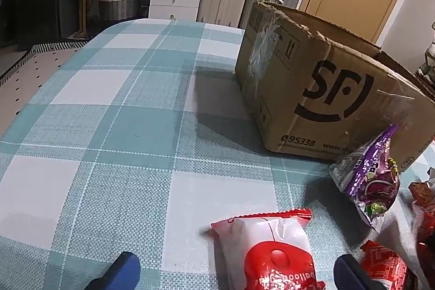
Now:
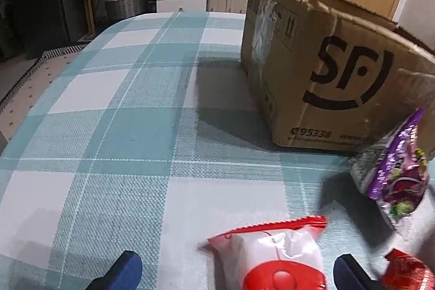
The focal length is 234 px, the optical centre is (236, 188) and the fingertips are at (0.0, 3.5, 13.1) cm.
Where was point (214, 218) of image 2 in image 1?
[214, 208]
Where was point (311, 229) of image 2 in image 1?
[299, 219]
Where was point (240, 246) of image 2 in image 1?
[242, 228]
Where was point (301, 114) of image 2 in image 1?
[292, 124]
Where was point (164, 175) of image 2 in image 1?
[168, 168]
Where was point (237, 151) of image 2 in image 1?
[233, 153]
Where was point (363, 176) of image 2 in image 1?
[342, 178]
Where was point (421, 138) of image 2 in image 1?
[394, 150]
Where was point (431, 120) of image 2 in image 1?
[403, 135]
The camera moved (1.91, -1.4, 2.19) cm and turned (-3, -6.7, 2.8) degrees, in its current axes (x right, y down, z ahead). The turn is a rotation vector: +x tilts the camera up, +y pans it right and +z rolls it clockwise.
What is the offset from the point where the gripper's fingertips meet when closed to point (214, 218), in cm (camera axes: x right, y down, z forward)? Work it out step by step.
Match in image 1: (214, 208)
Lens distortion: small
Corrected for the turn = (214, 208) rotated by (3, 6.7, -2.8) degrees = (242, 196)
Parallax in x = 242 − 214 = 28 px
Pixels from centre = 242 − 236 = 6 px
Depth = (focal length × move right − pixels from centre × move ahead) ÷ parallax = (234 × 1.91 − 6 × 2.19) ÷ 28 = (446.94 − 13.14) ÷ 28 = 433.8 ÷ 28 = 15.5 cm
Right of the camera = (x − centre x) × depth ÷ focal length = (214 − 236) × 15.5 ÷ 234 = -1.5 cm
Down from the camera = (y − centre y) × depth ÷ focal length = (218 − 188) × 15.5 ÷ 234 = 2.0 cm
Offset = (right, down, depth) − fingertips = (-1.5, 2.0, 15.5) − (0.0, 3.5, 13.1) = (-1.5, -1.5, 2.4) cm
Between the fingers? no
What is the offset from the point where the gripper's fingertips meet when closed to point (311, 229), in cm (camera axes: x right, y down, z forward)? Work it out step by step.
Match in image 1: (299, 219)
Lens distortion: small
Corrected for the turn = (299, 219) rotated by (3, 6.7, -2.8) degrees = (330, 204)
Parallax in y = 204 − 229 = -25 px
Pixels from centre = 204 − 188 = 16 px
Depth = (focal length × move down − pixels from centre × move ahead) ÷ parallax = (234 × (-1.4) − 16 × 2.19) ÷ (-25) = (-327.6 − 35.04) ÷ (-25) = -362.64 ÷ (-25) = 14.5 cm
Right of the camera ≈ 4.9 cm
Down from the camera ≈ 2.7 cm
Offset = (right, down, depth) − fingertips = (4.9, 2.7, 14.5) − (0.0, 3.5, 13.1) = (4.9, -0.8, 1.4) cm
Between the fingers? no
